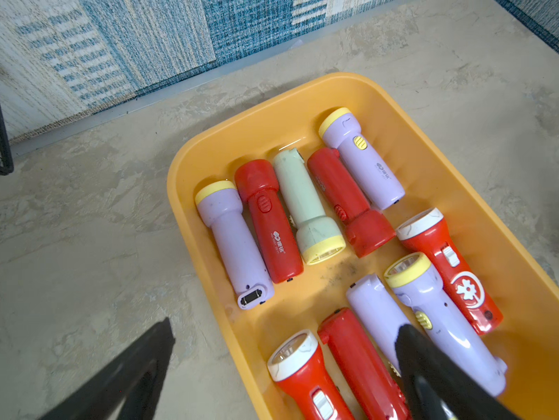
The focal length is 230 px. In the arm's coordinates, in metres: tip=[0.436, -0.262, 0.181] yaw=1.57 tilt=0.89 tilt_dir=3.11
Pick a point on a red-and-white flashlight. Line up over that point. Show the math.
Red-and-white flashlight: at (296, 365)
Going straight down, the gripper lands at: (283, 324)
Gap right in the image ~ 0.010 m
Gap up in the image ~ -0.027 m
Image right, in the arm's axes = (cos(yaw), sin(yaw)) = (cos(1.57), sin(1.57)) = (0.001, 1.000)
Image up, in the arm's axes = (-sin(yaw), cos(yaw)) = (-1.000, 0.001)
Move = gap right * image right + gap up * image up = 0.010 * (0.001, 1.000) + (-0.027) * (-1.000, 0.001) = (0.027, 0.010) m
New position = tip + move = (0.436, -0.262) + (0.027, 0.010) = (0.463, -0.252) m
Distance to move = sqrt(0.027**2 + 0.010**2) = 0.029 m
Already lined up (within 0.02 m)? 0.029 >= 0.02, so no
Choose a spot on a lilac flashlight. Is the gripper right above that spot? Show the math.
Lilac flashlight: at (217, 198)
Going straight down, the gripper lands at: (283, 324)
Gap right in the image ~ -0.067 m
Gap up in the image ~ 0.108 m
Image right, in the arm's axes = (cos(yaw), sin(yaw)) = (cos(1.57), sin(1.57)) = (0.001, 1.000)
Image up, in the arm's axes = (-sin(yaw), cos(yaw)) = (-1.000, 0.001)
Move = gap right * image right + gap up * image up = -0.067 * (0.001, 1.000) + 0.108 * (-1.000, 0.001) = (-0.108, -0.067) m
New position = tip + move = (0.436, -0.262) + (-0.108, -0.067) = (0.328, -0.329) m
Distance to move = sqrt((-0.108)**2 + (-0.067)**2) = 0.127 m
Lined up (within 0.02 m)? 0.127 >= 0.02, so no
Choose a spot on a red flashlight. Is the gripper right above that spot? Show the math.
Red flashlight: at (368, 231)
Going straight down, the gripper lands at: (283, 324)
Gap right in the image ~ 0.084 m
Gap up in the image ~ 0.078 m
Image right, in the arm's axes = (cos(yaw), sin(yaw)) = (cos(1.57), sin(1.57)) = (0.001, 1.000)
Image up, in the arm's axes = (-sin(yaw), cos(yaw)) = (-1.000, 0.001)
Move = gap right * image right + gap up * image up = 0.084 * (0.001, 1.000) + 0.078 * (-1.000, 0.001) = (-0.078, 0.084) m
New position = tip + move = (0.436, -0.262) + (-0.078, 0.084) = (0.358, -0.178) m
Distance to move = sqrt((-0.078)**2 + 0.084**2) = 0.115 m
Lined up (within 0.02 m)? 0.115 >= 0.02, so no
